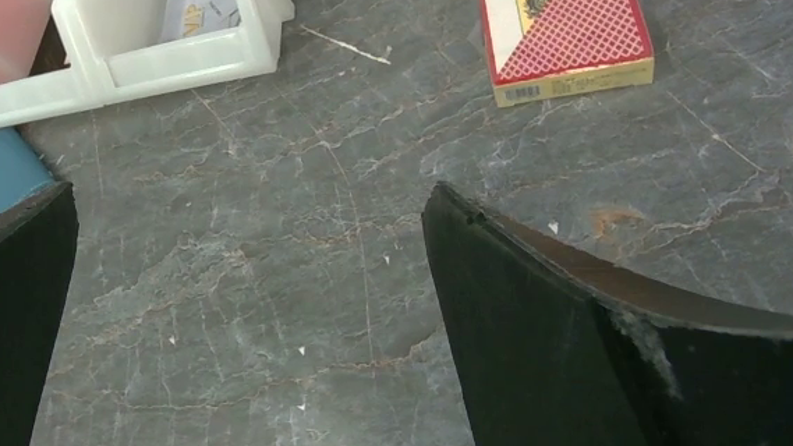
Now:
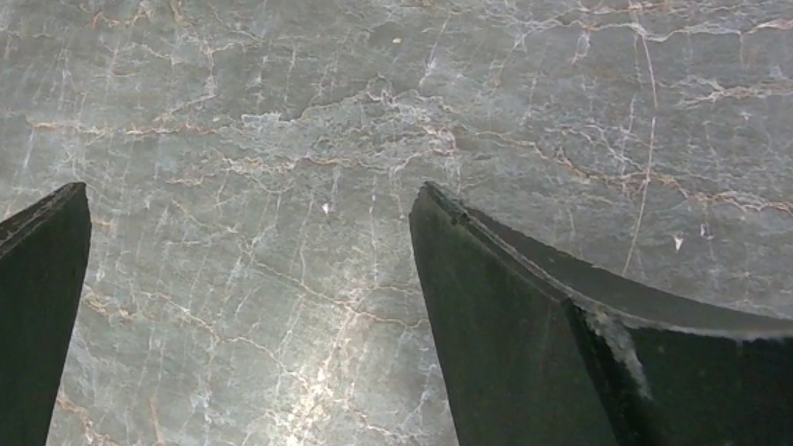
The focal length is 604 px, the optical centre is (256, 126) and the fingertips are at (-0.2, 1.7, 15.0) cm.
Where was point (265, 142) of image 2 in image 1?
[116, 312]
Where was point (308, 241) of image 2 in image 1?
[166, 371]
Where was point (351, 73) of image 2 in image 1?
[165, 237]
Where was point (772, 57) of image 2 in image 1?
[393, 135]
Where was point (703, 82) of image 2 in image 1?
[366, 161]
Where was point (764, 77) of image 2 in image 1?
[393, 146]
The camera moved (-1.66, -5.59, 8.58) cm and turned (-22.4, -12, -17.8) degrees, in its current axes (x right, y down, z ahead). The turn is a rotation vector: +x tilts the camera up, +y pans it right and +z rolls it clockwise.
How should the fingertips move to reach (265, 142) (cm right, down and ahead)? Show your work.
In image 1: (116, 312)
Lens distortion: small
Corrected for the turn = (116, 312) rotated by (22.4, 12, 17.8) degrees = (235, 42)
Shift in y = 42 − 142 = -100 px
Pixels from centre = 42 − 126 = -84 px
Depth = (focal length × move down − pixels from centre × move ahead) ÷ shift = (604 × (-5.59) − (-84) × 8.58) ÷ (-100) = (-3376.36 − (-720.72)) ÷ (-100) = -2655.64 ÷ (-100) = 26.6 cm
Right of the camera = (x − centre x) × depth ÷ focal length = (265 − 256) × 26.6 ÷ 604 = 0.4 cm
Down from the camera = (y − centre y) × depth ÷ focal length = (142 − 126) × 26.6 ÷ 604 = 0.7 cm
Offset = (right, down, depth) − fingertips = (0.4, 0.7, 26.6) − (-0.2, 1.7, 15.0) = (0.6, -1.0, 11.6) cm
Is that point where the fingertips would close? no
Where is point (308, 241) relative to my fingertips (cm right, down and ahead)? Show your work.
In image 1: (166, 371)
Lens distortion: small
Corrected for the turn = (166, 371) rotated by (22.4, 12, 17.8) degrees = (265, 107)
Shift in y = 107 − 241 = -134 px
Pixels from centre = 107 − 126 = -19 px
Depth = (focal length × move down − pixels from centre × move ahead) ÷ shift = (604 × (-5.59) − (-19) × 8.58) ÷ (-134) = (-3376.36 − (-163.02)) ÷ (-134) = -3213.34 ÷ (-134) = 24.0 cm
Right of the camera = (x − centre x) × depth ÷ focal length = (308 − 256) × 24.0 ÷ 604 = 2.1 cm
Down from the camera = (y − centre y) × depth ÷ focal length = (241 − 126) × 24.0 ÷ 604 = 4.6 cm
Offset = (right, down, depth) − fingertips = (2.1, 4.6, 24.0) − (-0.2, 1.7, 15.0) = (2.3, 2.9, 9.0) cm
Is that point where the fingertips would close? no
